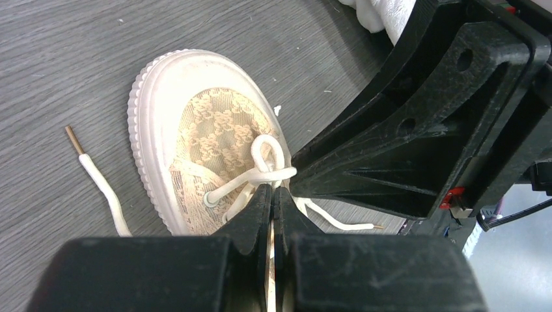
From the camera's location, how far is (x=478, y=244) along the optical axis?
0.402 metres

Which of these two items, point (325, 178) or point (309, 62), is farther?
point (309, 62)

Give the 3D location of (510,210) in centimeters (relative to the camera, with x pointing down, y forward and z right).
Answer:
(8.3, 43.7, 36.8)

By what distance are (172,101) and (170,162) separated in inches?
1.29

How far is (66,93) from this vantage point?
16.7cm

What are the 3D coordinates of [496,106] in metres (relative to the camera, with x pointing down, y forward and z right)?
(-0.018, 0.097, 0.077)

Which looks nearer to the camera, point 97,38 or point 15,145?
point 15,145

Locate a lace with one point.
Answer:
[240, 182]

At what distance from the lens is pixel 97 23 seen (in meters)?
0.180

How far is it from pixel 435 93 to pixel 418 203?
74 mm

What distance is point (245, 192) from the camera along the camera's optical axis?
155mm

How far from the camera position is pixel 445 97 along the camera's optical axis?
0.102 meters

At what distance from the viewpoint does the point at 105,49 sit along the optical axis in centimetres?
18.0

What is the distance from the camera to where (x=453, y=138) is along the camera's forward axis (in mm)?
118

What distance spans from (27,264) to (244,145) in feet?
0.447

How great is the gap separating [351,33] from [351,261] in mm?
320

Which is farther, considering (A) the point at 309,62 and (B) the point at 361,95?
(A) the point at 309,62

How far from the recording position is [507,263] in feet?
1.461
